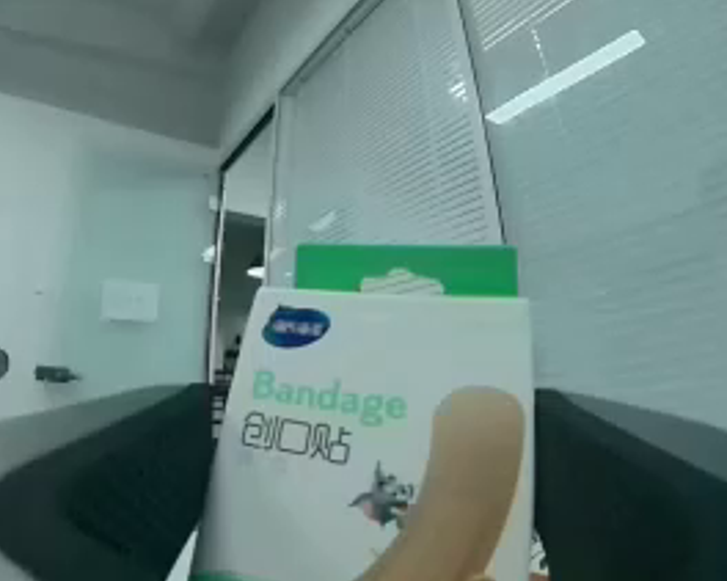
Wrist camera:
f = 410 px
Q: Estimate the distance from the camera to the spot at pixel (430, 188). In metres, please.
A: 0.94 m
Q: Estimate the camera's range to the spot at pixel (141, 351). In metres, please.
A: 2.11 m
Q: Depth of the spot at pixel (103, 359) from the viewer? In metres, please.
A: 2.00 m
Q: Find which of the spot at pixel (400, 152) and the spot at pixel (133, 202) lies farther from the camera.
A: The spot at pixel (133, 202)
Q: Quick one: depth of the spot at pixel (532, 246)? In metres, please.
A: 0.71 m
